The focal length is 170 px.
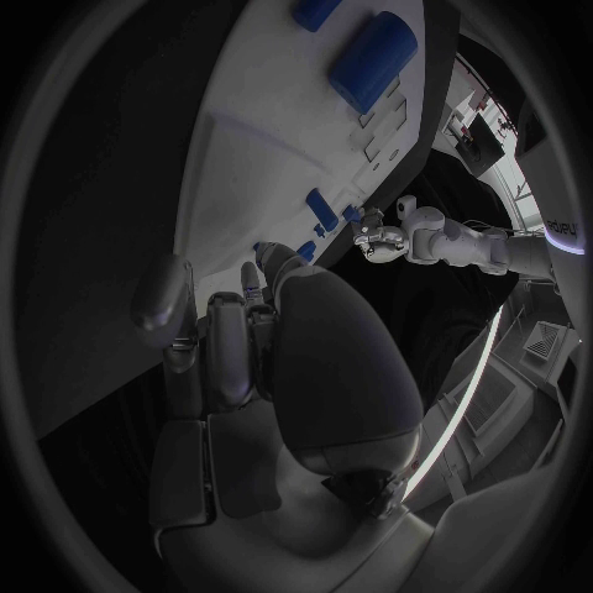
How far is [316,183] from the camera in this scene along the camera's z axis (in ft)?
0.501

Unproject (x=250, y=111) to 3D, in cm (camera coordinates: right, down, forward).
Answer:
(-2.4, -8.2, 7.0)

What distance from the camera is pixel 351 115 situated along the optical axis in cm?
11.0

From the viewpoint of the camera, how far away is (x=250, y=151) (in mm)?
80

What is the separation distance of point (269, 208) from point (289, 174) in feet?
0.093

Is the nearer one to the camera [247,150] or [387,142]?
[247,150]

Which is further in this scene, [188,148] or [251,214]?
[251,214]

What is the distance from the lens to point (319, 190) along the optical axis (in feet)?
0.540

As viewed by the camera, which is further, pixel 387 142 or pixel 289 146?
pixel 387 142

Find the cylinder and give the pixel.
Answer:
(371, 56)

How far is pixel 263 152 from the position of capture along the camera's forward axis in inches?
3.41

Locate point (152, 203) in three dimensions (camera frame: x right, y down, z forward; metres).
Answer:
(-0.087, -0.046, 0.076)

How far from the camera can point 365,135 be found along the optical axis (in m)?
0.129

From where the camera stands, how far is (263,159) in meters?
0.091

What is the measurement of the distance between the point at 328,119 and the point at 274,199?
0.072m

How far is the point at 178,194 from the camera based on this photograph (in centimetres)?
8.6

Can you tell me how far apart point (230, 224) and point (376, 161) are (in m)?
0.228

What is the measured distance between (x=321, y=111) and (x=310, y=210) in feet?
0.323

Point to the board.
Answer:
(285,137)
